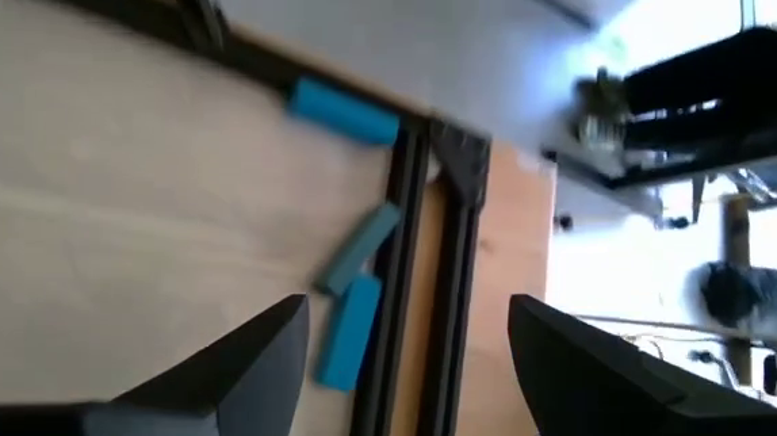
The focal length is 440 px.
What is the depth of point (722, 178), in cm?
176.4
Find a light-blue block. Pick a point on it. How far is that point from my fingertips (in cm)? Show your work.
Where the fingertips would meet: at (411, 319), depth: about 10.9 cm
Light-blue block: at (381, 221), depth: about 30.4 cm
Forward = object depth - fingertip depth = 30.4 - 10.9 = 19.5 cm
Right of the fingertips: about -0.2 cm
Down from the fingertips: about -3.4 cm
Straight-line distance = sqrt(forward^2 + right^2 + down^2) = sqrt(19.5^2 + (-0.2)^2 + (-3.4)^2) = 19.8 cm
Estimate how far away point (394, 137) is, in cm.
32.1
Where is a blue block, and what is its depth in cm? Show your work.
Location: (351, 324)
Edge pixels: (333, 388), (364, 275)
Size in the image = sqrt((364 - 333)^2 + (388 - 275)^2) = 117 px
True size: about 7.6 cm
Distance = focal length * true size / size in the image = 440 * 7.6 / 117 = 28.6 cm
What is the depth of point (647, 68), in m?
1.88
